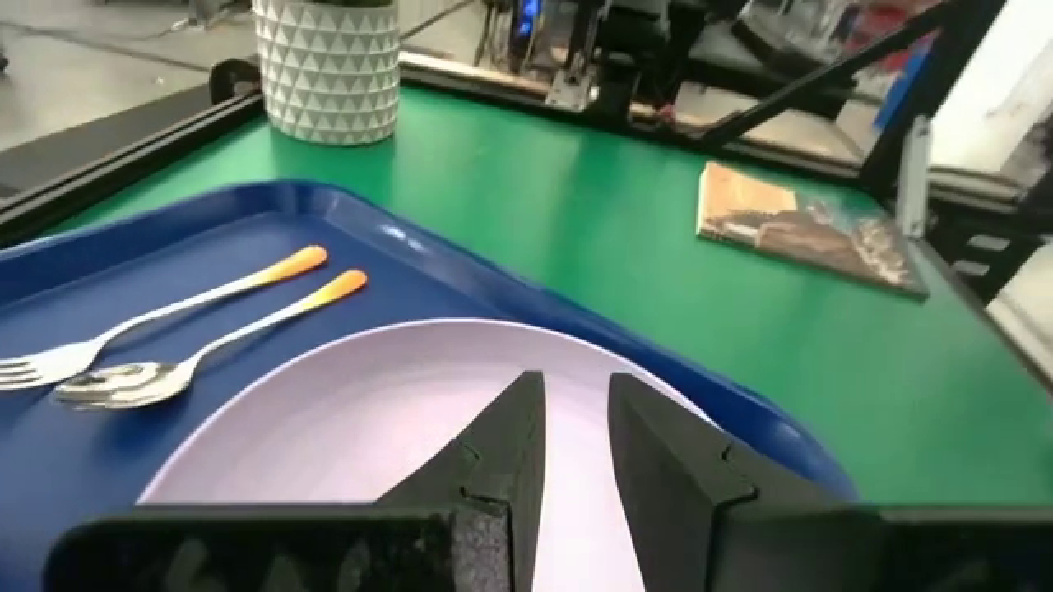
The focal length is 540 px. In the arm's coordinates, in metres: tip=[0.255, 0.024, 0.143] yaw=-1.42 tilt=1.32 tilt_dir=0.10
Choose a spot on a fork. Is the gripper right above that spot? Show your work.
Fork: pixel (68, 359)
Going straight down, the gripper lands: below the image
Error right in the image ≈ -0.222 m
Error up in the image ≈ 0.122 m
Image right, in the arm's axes = (cos(yaw), sin(yaw)) = (cos(-1.42), sin(-1.42)) = (0.150, -0.989)
Image up, in the arm's axes = (-sin(yaw), cos(yaw)) = (0.989, 0.150)
Move = error right * image right + error up * image up = -0.222 * (0.150, -0.989) + 0.122 * (0.989, 0.150) = (0.087, 0.238) m
Target = tip + move = (0.255, 0.024) + (0.087, 0.238) = (0.342, 0.262) m
Length of the move = sqrt(0.087^2 + 0.238^2) = 0.253 m
Lined up (within 0.02 m)? 0.253 >= 0.02, so no
